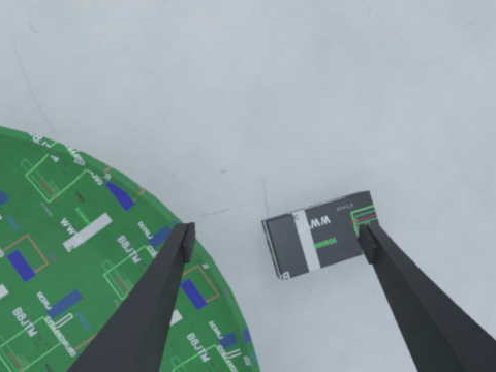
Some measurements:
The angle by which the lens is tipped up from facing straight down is 8 deg.
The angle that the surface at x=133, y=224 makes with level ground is 30 deg.
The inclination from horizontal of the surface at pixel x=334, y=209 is 1 deg.
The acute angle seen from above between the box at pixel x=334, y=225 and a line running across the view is 16 deg.
